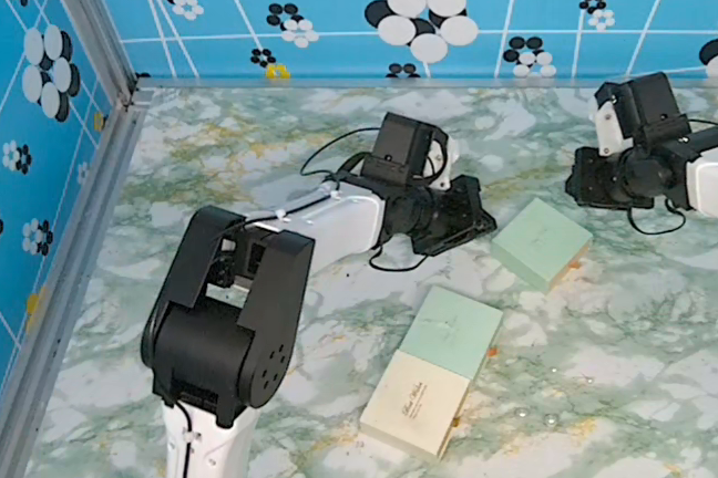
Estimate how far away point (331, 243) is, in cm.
68.8
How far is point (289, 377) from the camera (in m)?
0.939
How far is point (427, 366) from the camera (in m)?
0.907
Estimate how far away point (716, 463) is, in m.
0.876
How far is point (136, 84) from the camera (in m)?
1.258
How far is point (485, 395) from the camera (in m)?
0.921
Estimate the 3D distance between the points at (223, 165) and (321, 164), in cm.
13.6
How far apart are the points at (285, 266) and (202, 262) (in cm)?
6.3
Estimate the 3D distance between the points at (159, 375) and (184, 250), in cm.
9.0
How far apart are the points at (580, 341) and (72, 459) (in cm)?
57.7
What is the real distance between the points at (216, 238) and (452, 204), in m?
0.376
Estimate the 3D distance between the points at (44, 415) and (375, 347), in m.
0.373
